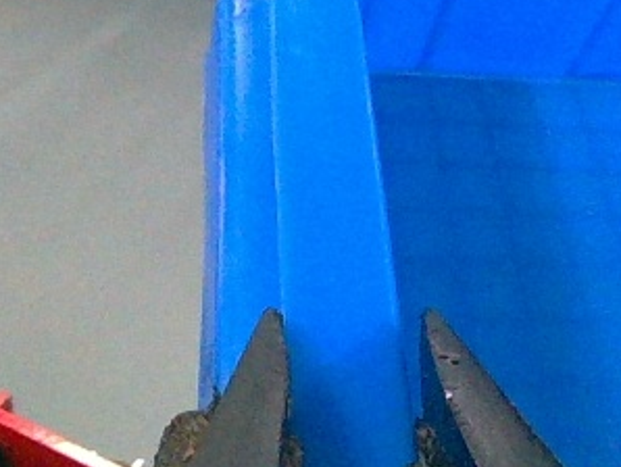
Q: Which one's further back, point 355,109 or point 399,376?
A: point 355,109
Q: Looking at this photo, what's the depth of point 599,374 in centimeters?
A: 27.9 centimeters
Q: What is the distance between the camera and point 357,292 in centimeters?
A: 10.4 centimeters
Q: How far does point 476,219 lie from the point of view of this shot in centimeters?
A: 30.6 centimeters
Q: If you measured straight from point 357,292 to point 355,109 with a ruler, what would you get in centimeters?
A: 3.0 centimeters
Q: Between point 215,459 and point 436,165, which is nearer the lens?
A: point 215,459
